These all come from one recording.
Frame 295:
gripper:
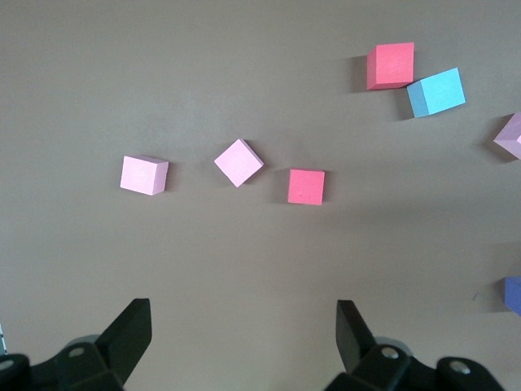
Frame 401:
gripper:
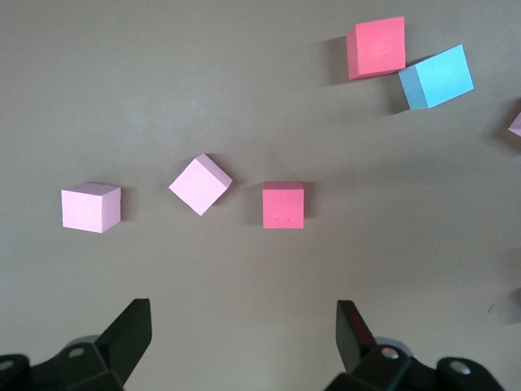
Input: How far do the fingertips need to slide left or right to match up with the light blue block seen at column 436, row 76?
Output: right by 23.5 cm
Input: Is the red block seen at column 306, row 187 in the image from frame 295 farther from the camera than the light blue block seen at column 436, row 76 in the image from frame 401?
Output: yes
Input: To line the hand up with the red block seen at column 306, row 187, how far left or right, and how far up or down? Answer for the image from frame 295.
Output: right by 8.7 cm, up by 4.7 cm
